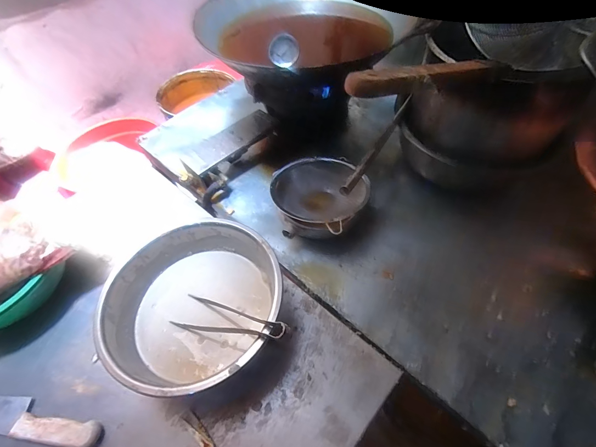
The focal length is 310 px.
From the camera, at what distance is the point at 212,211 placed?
2.359ft

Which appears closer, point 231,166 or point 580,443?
point 580,443

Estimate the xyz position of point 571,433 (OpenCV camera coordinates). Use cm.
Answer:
(38.3, 29.4, 43.3)

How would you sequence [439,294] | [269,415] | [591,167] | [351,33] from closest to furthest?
1. [591,167]
2. [269,415]
3. [439,294]
4. [351,33]

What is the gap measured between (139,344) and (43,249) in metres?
0.235

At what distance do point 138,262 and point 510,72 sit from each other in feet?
2.109

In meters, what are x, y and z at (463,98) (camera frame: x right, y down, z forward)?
(0.270, -0.204, 0.504)

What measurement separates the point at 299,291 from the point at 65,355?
1.386 feet

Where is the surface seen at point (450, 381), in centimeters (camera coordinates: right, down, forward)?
(23.6, 24.6, 47.9)

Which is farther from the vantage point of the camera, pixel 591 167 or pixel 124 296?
pixel 124 296

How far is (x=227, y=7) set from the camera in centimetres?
80.4

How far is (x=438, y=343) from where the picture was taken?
51.3cm

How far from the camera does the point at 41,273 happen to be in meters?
0.536

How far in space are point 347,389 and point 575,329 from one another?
402 mm

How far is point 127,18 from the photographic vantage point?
5.461ft

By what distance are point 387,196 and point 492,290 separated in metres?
0.276

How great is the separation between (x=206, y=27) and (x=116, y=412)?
84.2 cm

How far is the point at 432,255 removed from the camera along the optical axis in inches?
23.48

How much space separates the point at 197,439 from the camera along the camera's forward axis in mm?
450

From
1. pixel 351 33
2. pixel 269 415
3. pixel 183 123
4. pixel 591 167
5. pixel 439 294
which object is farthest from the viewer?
pixel 351 33

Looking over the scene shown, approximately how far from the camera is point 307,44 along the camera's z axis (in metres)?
1.302

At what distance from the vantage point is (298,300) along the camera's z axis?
22.19 inches

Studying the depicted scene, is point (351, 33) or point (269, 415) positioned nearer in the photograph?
point (269, 415)
